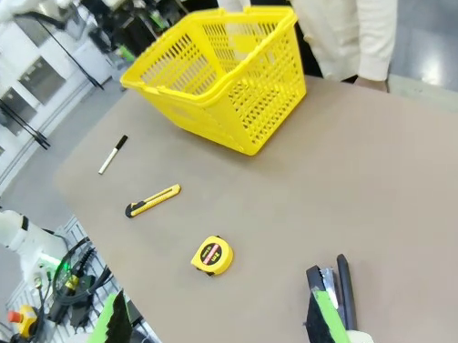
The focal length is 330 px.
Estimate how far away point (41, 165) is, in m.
3.75
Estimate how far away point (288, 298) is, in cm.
43.9
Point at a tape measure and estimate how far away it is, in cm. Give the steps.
Position in the image: (212, 258)
Opposite edges: (205, 271), (224, 241)
Apparent size = √((224 - 205)² + (271 - 241)²) = 36 px
Physical size ≈ 5.6 cm
Distance from the camera = focal length × physical size / apparent size = 330 × 5.6 / 36 = 51.3 cm
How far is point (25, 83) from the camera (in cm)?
368.2
